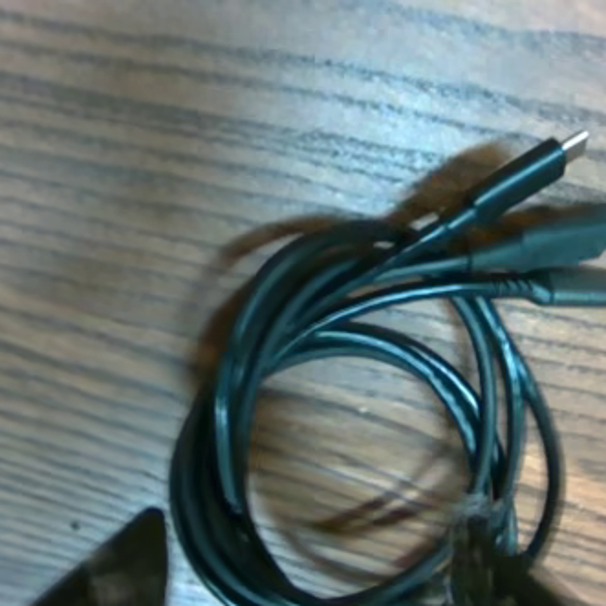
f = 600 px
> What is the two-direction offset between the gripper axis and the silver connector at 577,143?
Right by 70 mm; up by 48 mm
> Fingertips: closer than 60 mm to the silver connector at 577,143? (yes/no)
No
